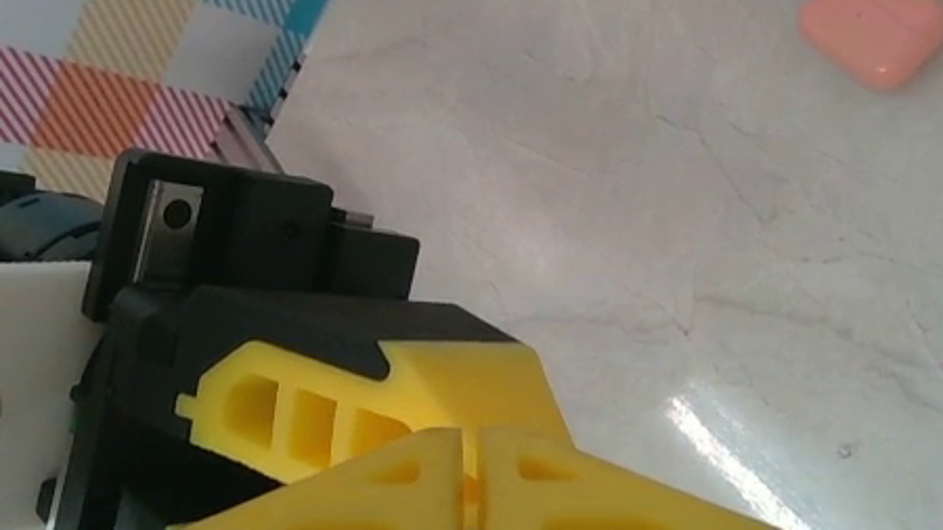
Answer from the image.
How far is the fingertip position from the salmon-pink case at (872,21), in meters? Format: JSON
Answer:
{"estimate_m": 0.326}
